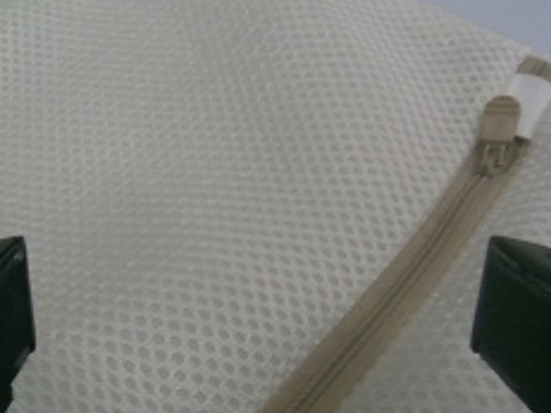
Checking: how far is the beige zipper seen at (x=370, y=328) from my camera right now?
137 mm
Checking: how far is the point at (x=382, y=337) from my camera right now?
136 mm
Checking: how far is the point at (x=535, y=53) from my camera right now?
194 mm
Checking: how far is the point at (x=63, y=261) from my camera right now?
138 mm
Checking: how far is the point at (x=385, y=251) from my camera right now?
151 mm
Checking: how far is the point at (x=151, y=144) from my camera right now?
162 mm
